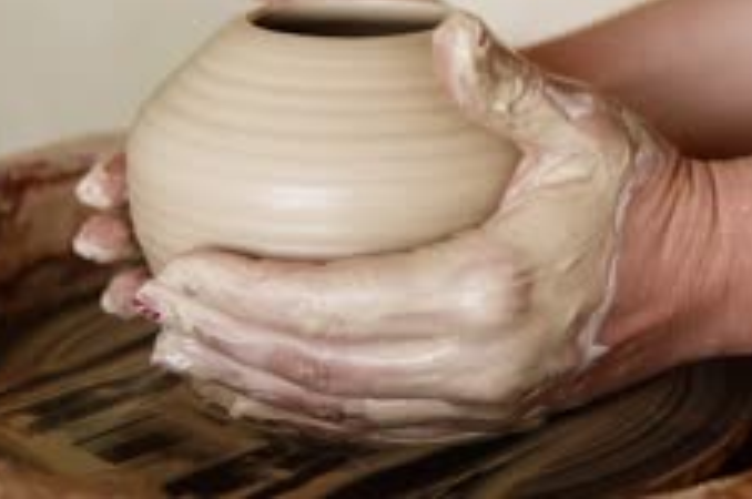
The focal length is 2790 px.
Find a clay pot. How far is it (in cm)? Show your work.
Position in the image: (311, 138)
Endpoints: (128, 158), (507, 141)
Apparent size = sqrt((507 - 128)**2 + (158 - 141)**2) = 379 px
Physical size ~ 12.5 cm
Distance = focal length * physical size / apparent size = 2790 * 12.5 / 379 = 92.0 cm
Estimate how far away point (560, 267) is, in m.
0.875
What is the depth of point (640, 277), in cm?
90.2
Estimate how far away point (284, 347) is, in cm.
86.3
